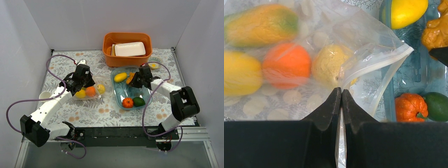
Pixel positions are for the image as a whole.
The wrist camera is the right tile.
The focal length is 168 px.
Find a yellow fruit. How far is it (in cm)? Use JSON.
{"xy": [233, 73], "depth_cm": 23.4}
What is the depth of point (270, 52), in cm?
25.6
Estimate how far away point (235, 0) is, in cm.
26.8
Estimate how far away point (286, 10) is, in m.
0.275
